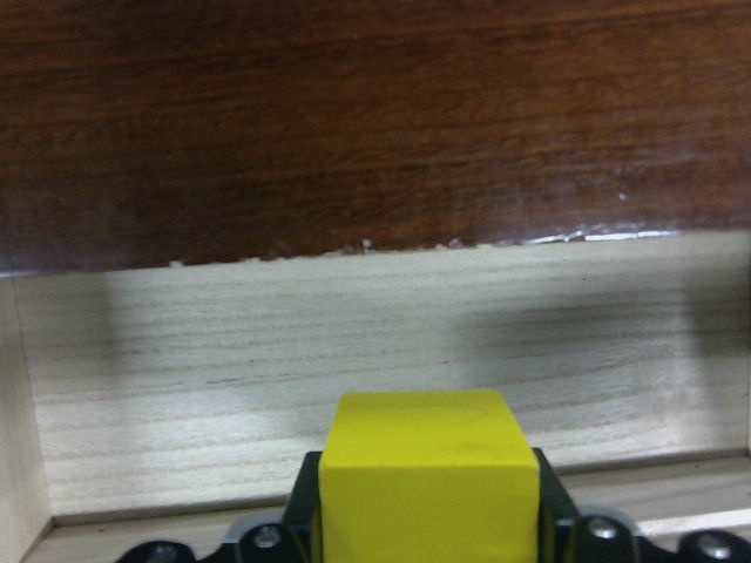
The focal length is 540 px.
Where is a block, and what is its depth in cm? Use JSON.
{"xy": [428, 475], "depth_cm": 12.5}
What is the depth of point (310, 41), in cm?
12.7
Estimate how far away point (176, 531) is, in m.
0.219
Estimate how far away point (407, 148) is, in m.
0.130
